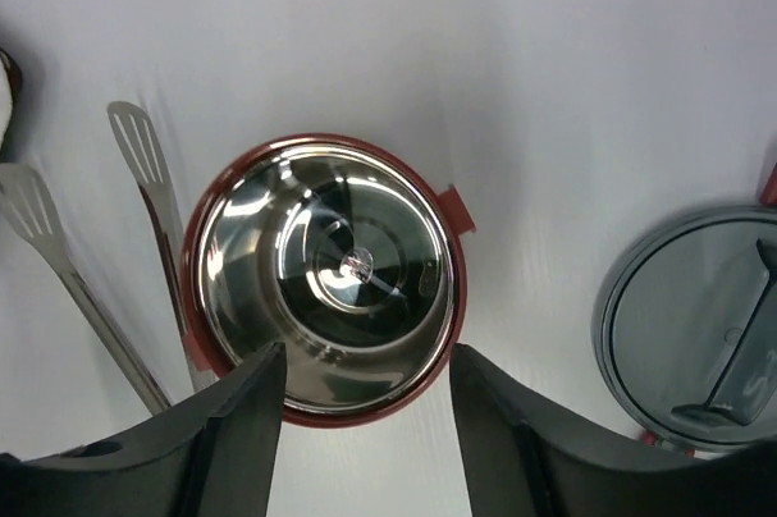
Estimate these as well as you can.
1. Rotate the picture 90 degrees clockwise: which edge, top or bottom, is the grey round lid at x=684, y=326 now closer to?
bottom
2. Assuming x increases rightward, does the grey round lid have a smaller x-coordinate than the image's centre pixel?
no
